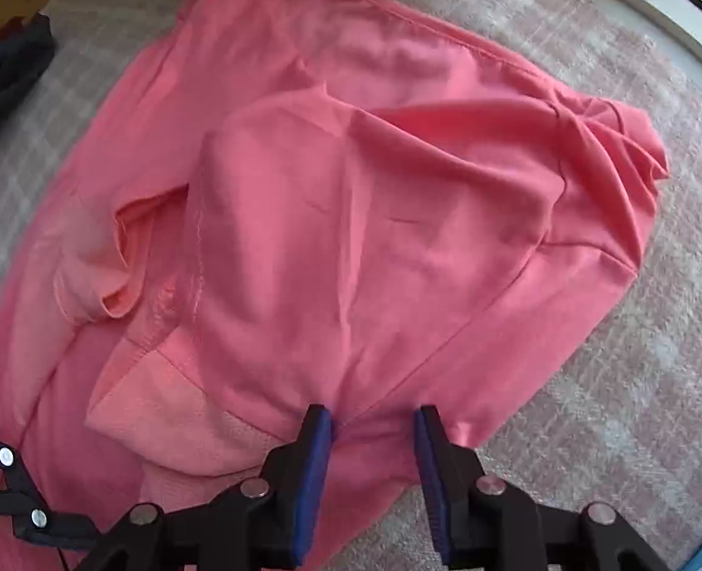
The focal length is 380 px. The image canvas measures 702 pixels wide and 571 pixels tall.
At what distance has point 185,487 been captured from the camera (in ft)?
0.43

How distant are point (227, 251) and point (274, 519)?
3.71 inches

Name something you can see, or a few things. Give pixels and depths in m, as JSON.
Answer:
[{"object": "pink garment", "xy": [370, 187], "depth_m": 0.141}]

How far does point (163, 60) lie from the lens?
19.8 cm

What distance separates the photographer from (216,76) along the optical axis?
0.18 meters

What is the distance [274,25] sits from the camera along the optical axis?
0.18 meters

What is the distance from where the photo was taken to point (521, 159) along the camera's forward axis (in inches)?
5.39

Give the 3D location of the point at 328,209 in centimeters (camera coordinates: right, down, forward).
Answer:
(-0.9, -2.8, 13.8)

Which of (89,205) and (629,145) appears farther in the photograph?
(89,205)

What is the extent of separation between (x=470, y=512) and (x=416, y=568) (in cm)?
9.6

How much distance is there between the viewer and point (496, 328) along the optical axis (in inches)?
4.82

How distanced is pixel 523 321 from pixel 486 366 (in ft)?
0.07

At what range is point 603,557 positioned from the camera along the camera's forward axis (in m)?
0.04

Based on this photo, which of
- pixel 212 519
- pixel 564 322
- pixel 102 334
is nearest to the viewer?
pixel 212 519

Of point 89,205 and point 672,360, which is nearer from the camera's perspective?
point 672,360

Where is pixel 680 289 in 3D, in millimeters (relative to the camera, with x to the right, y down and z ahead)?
(158, -3, 131)

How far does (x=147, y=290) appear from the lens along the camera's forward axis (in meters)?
0.16

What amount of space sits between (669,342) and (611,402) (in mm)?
44
